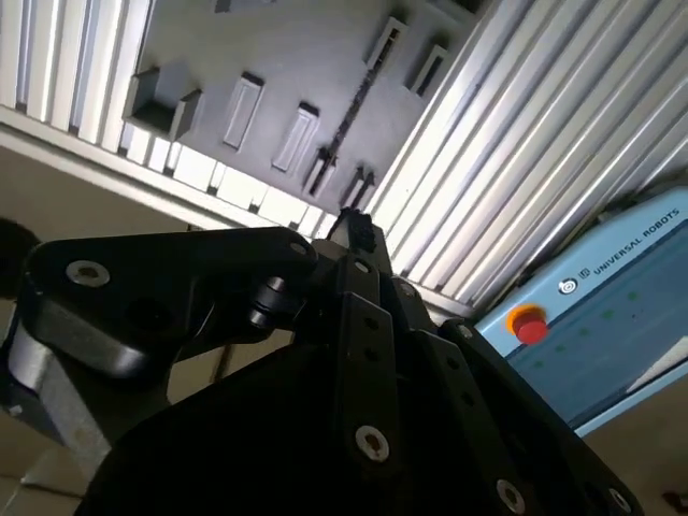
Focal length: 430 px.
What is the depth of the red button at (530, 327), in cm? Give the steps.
True size ≈ 2.7 cm
Edges: (516, 335), (544, 321)
Size in pixels = √((544 − 516)² + (335 − 321)²) = 31 px
Distance = focal length × true size / size in pixels = 430 × 2.7 / 31 = 37.5 cm
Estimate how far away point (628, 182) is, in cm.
37.0
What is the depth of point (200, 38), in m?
0.31
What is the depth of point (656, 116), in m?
0.34
